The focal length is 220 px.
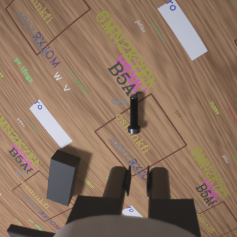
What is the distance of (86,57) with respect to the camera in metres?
0.25

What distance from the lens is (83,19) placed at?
237mm

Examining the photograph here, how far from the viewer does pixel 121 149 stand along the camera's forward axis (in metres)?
0.29

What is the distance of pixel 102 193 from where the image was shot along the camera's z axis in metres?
0.32

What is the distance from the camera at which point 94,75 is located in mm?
259

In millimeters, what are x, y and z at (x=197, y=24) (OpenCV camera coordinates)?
(87, -108, 221)

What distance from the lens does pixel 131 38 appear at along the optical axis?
0.24 meters

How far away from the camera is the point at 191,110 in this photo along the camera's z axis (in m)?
0.26

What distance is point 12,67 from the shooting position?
27.0cm

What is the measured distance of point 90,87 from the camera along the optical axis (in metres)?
0.27

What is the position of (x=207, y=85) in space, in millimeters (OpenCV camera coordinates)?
(105, -39, 244)

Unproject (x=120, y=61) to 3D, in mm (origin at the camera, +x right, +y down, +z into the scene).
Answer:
(1, -66, 249)
